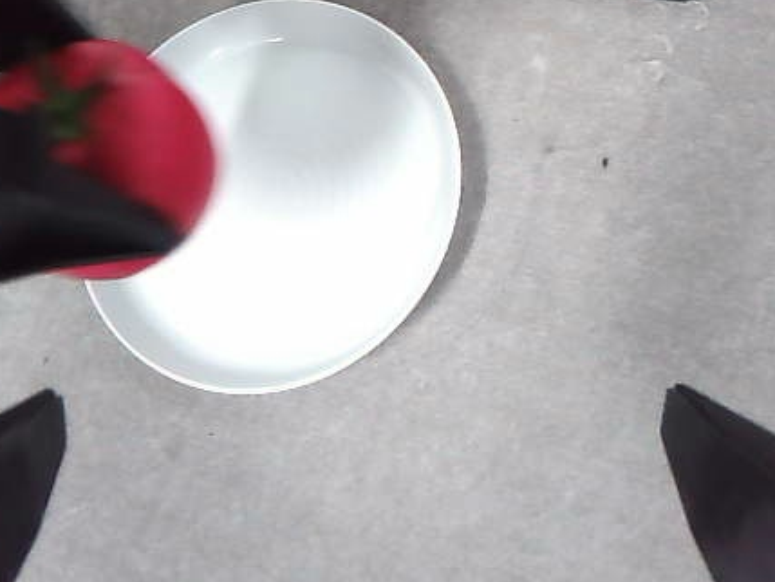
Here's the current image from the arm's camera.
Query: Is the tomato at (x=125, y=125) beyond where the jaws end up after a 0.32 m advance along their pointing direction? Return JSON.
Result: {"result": false}
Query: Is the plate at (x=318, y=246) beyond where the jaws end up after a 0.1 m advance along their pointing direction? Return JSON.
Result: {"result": true}
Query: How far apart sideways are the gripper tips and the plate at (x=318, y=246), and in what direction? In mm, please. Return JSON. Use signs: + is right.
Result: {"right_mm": -20}
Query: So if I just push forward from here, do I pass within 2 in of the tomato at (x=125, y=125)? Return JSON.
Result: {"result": false}
